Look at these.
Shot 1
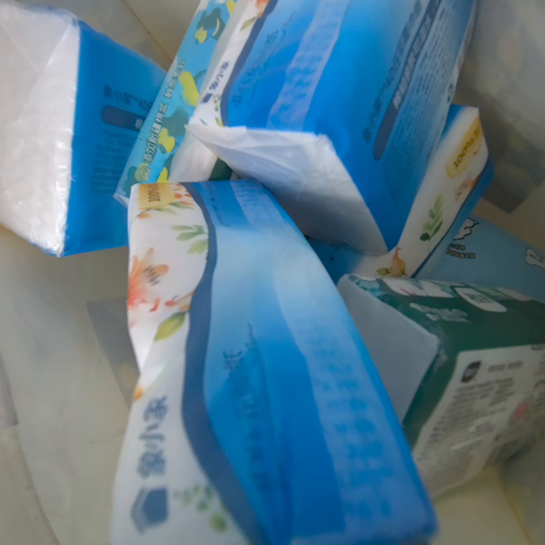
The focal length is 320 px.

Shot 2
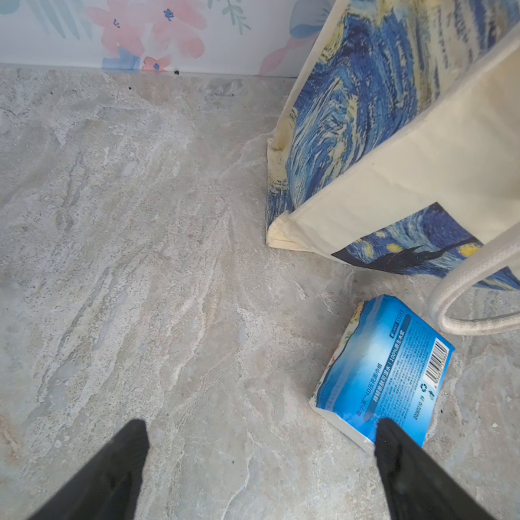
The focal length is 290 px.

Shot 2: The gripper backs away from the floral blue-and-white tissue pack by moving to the left.
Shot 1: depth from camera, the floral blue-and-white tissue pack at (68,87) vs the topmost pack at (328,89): farther
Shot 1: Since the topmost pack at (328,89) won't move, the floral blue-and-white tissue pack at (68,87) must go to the right in the image to meet it.
